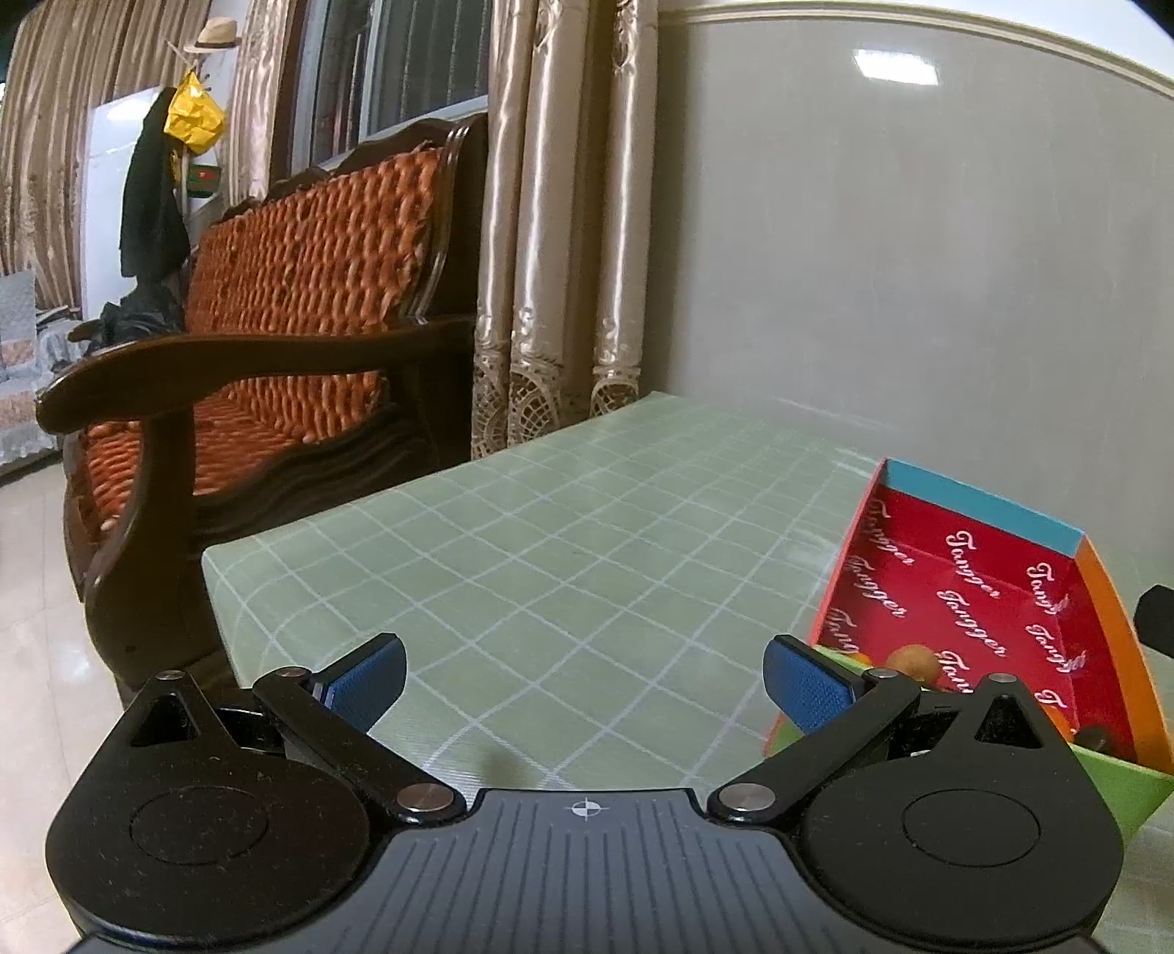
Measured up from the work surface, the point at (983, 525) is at 3.6 cm.
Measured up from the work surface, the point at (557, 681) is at 0.0 cm.
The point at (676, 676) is 0.0 cm above the work surface.
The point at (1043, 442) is 6.7 cm above the work surface.
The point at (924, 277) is 20.0 cm above the work surface.
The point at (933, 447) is 1.8 cm above the work surface.
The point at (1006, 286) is 21.6 cm above the work surface.
